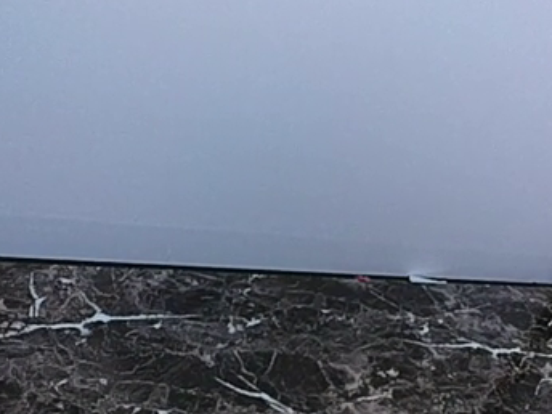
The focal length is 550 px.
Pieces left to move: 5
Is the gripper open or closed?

No gripper can be made out in the photo, so it isn't possible to say.

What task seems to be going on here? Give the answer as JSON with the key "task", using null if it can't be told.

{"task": null}

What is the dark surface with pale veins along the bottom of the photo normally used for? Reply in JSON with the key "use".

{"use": "a hard surface, such as a tabletop or counter, for resting things on"}

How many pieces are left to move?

There are 5 pieces left to move.

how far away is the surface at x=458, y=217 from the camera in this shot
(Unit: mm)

approx. 757 mm

